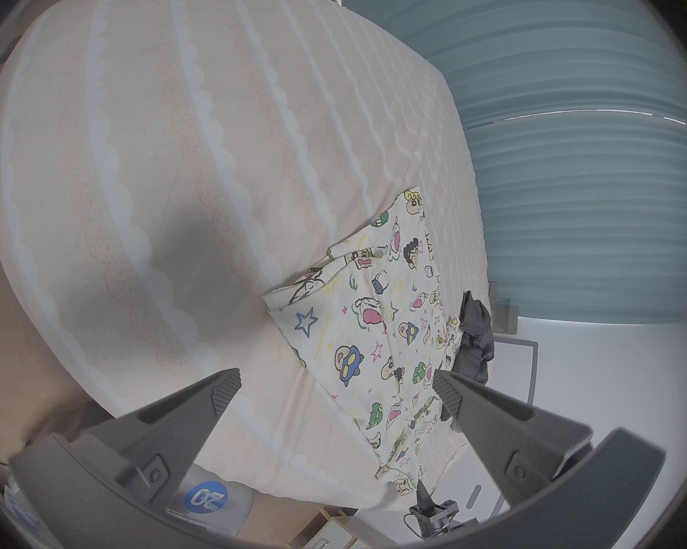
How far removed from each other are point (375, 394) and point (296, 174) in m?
0.29

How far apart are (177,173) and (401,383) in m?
0.41

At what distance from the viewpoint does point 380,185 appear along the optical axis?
0.27 meters

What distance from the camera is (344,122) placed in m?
0.22

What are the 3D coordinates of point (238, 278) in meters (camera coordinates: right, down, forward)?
(-0.077, 0.003, 0.140)

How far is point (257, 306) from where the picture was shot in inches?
5.99

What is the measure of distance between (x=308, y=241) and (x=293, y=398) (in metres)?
0.15

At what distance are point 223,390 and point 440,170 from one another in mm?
620

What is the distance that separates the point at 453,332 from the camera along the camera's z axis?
50.3 centimetres

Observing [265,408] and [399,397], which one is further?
[399,397]

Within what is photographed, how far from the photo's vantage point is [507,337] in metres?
1.51

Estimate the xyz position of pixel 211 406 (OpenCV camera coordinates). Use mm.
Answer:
(-55, 56, 67)

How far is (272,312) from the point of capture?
0.495 feet

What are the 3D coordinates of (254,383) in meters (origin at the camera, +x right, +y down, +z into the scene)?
(-0.073, 0.090, 0.148)

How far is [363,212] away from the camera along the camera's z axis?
246 mm

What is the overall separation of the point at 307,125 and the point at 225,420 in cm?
28.4

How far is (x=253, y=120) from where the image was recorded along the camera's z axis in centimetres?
13.9

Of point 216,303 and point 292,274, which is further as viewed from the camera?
point 292,274

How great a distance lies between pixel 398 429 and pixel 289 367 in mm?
299

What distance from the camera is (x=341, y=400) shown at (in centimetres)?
21.2

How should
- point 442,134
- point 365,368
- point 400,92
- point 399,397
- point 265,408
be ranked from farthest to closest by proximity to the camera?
point 442,134, point 400,92, point 399,397, point 365,368, point 265,408

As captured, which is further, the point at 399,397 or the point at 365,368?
the point at 399,397

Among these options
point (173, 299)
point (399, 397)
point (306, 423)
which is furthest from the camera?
point (399, 397)
